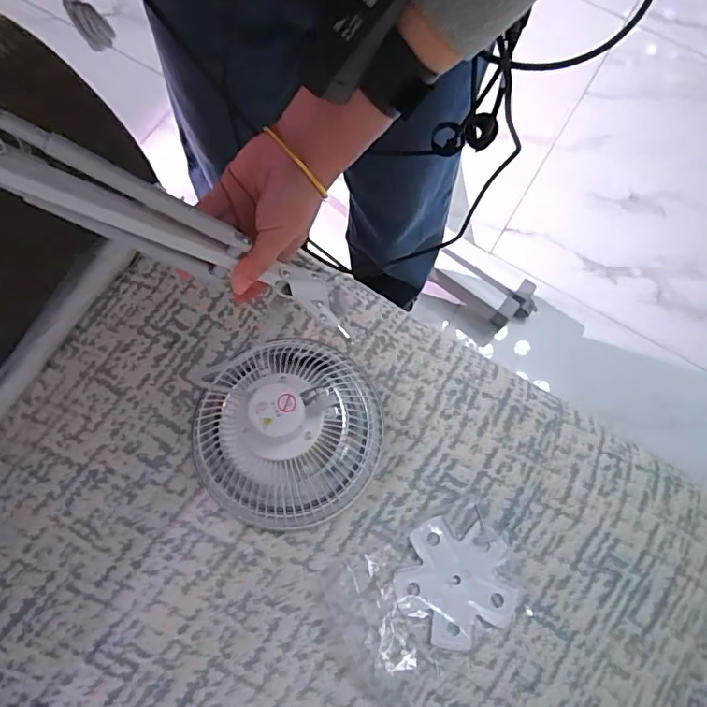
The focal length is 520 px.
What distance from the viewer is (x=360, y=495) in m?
0.538

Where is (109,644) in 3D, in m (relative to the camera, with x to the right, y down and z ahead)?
(-0.228, 0.273, 0.492)

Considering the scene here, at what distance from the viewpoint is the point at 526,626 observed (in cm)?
50.5

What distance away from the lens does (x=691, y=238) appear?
1.177 m

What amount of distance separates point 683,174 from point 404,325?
3.424 ft

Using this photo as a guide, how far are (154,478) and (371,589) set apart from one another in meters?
0.247

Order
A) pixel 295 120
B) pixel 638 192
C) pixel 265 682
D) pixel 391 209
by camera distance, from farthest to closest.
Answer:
pixel 638 192 > pixel 391 209 > pixel 265 682 > pixel 295 120

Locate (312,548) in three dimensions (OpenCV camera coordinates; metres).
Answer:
(-0.040, 0.194, 0.519)

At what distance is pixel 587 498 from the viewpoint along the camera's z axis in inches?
21.45

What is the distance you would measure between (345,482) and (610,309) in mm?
858

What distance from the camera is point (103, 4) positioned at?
1363 millimetres

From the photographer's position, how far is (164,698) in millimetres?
478

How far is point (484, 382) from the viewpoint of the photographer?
59.7 centimetres

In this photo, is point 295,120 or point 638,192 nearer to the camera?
point 295,120

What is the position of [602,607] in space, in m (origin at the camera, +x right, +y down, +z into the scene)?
(0.247, 0.252, 0.513)

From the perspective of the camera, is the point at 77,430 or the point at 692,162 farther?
the point at 692,162

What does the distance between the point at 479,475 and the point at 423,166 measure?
34.8 cm

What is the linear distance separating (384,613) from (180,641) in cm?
19.3

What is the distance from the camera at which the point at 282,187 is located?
13.84 inches

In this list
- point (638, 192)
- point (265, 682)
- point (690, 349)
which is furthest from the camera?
point (638, 192)

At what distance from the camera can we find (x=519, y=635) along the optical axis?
502 mm

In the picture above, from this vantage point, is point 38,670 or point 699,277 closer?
point 38,670

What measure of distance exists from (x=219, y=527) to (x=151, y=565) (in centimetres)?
7.2
